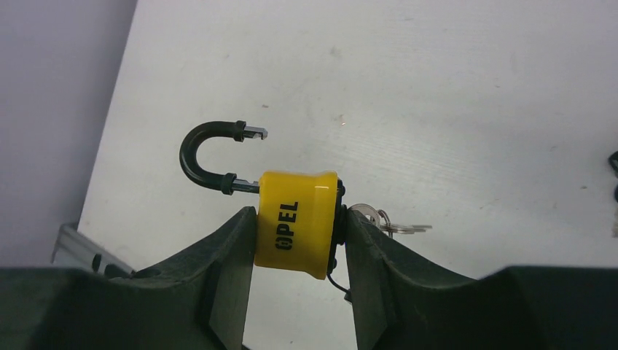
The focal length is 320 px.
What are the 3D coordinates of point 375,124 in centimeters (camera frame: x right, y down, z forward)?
(8.8, -6.4, 40.4)

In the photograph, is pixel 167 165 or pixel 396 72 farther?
pixel 167 165

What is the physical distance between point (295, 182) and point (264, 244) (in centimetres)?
3.0

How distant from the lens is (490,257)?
334 mm

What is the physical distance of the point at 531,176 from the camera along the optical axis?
0.325m

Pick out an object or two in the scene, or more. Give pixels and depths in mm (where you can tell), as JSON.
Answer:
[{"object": "ring", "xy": [382, 221]}, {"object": "yellow padlock", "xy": [297, 226], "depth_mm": 136}]

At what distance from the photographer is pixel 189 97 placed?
55.9 centimetres

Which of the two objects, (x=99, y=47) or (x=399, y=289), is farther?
(x=99, y=47)

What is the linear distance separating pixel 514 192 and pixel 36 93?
78.6cm

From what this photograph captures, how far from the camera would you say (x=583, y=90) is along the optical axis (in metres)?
0.313

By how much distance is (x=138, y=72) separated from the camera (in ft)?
2.077

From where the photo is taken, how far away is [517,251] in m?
0.324

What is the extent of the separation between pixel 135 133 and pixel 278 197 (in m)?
0.584

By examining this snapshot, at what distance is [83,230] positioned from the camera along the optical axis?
2.185 ft

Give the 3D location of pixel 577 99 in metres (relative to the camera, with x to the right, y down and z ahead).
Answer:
(0.272, -0.075, 0.314)

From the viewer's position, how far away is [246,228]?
0.388 feet

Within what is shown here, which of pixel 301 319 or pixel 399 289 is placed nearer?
pixel 399 289

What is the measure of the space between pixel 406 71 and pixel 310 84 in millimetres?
132
